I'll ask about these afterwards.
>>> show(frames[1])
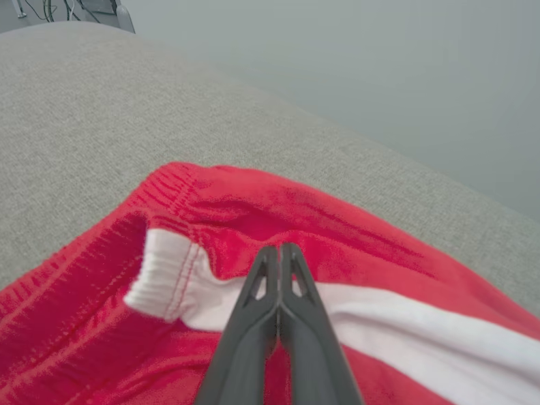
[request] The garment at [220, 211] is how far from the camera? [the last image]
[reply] ~0.119 m.
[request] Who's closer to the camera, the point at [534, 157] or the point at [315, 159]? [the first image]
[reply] The point at [315, 159].
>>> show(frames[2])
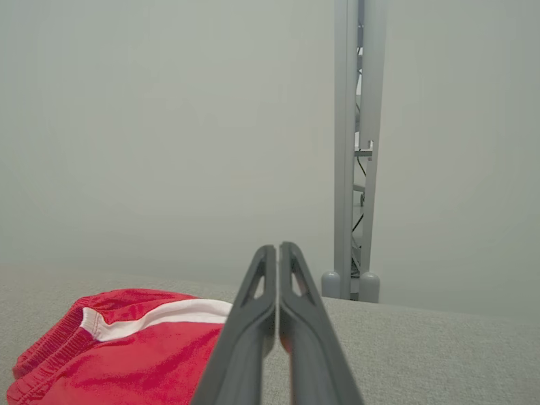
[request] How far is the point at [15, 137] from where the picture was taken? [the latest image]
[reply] ~0.722 m.
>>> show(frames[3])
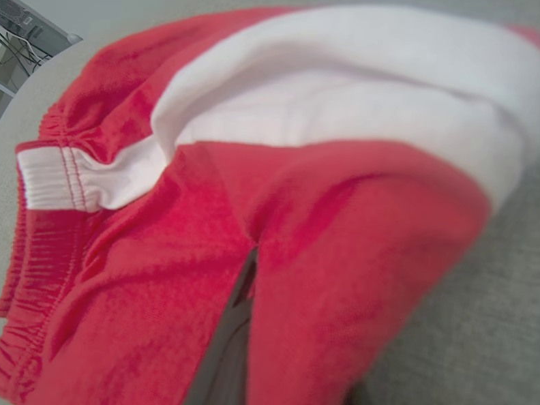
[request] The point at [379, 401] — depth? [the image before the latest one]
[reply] ~0.249 m.
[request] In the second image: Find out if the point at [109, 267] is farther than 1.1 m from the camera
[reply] No.
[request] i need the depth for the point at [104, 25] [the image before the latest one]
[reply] ~0.591 m.
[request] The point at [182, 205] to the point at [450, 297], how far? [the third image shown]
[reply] ~0.083 m.
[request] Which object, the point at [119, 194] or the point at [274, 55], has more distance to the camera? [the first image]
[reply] The point at [274, 55].
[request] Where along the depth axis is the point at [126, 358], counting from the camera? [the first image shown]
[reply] ~0.098 m.
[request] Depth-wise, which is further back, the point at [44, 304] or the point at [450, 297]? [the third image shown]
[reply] The point at [44, 304].
